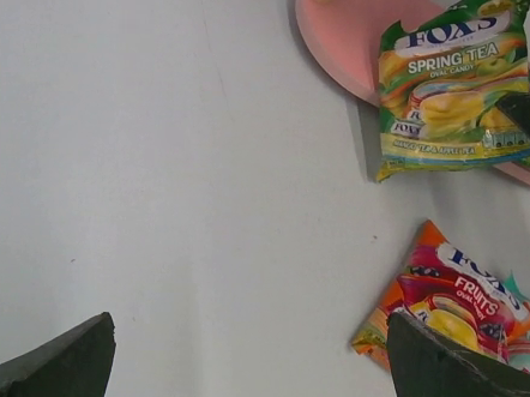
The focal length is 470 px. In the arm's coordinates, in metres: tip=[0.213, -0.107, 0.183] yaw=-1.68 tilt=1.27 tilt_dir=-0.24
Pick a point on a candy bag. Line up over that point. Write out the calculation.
Candy bag: at (446, 71)
Spot straight below the gripper: (146, 386)
Offset right in the image ≈ 0.222 m
Offset up in the image ≈ 0.267 m
Image right, in the arm's axes = (cos(yaw), sin(yaw)) = (cos(-1.68), sin(-1.68)) = (-0.109, -0.994)
Image up, in the arm's axes = (-sin(yaw), cos(yaw)) = (0.994, -0.109)
Move = offset right × image right + offset up × image up = 0.222 × (-0.109, -0.994) + 0.267 × (0.994, -0.109) = (0.241, -0.250) m
Goal = tip + move = (0.213, -0.107) + (0.241, -0.250) = (0.454, -0.357) m
Length of the move = √(0.241² + (-0.250)²) = 0.347 m
Lined up before moving (within 0.02 m)? 0.347 ≥ 0.02, so no
